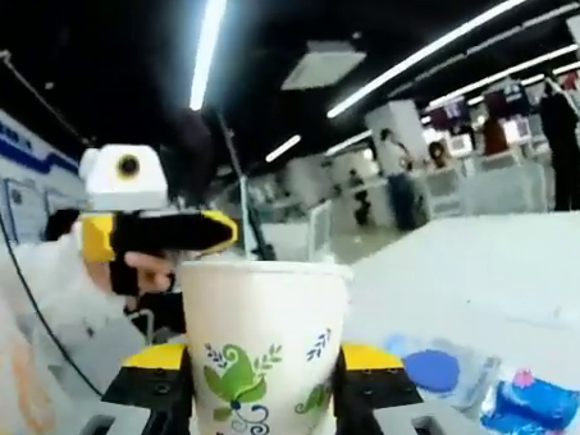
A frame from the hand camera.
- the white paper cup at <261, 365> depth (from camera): 7.6 cm
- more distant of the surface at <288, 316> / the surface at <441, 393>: the surface at <441, 393>
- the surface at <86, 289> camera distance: 21.1 cm
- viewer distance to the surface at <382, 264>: 83.3 cm
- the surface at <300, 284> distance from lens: 8.1 cm
